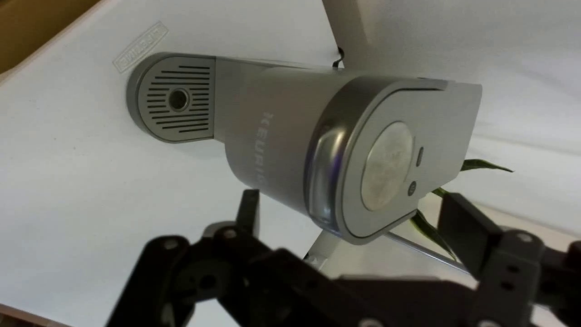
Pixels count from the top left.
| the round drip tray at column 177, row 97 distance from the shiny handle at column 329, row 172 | 29.6 cm. |
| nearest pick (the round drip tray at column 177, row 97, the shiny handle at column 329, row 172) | The shiny handle. |
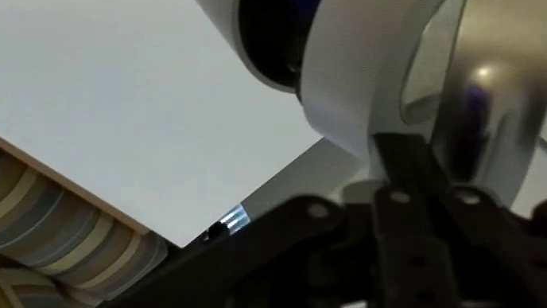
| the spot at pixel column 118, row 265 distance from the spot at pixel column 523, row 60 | 77.4 cm. |
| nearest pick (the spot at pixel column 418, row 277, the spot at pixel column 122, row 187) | The spot at pixel column 418, row 277. |
